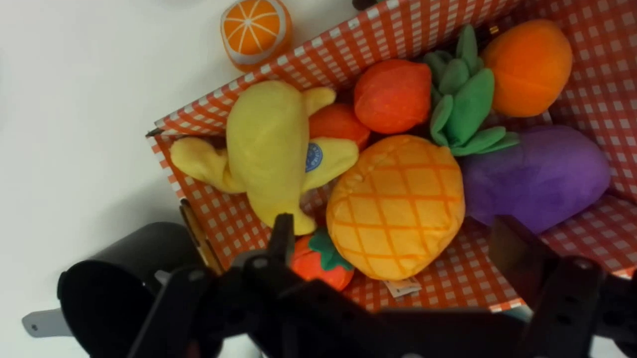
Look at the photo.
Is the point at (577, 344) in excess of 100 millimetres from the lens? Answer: No.
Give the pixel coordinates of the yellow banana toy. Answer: (268, 149)
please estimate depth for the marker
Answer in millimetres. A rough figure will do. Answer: Not in frame.
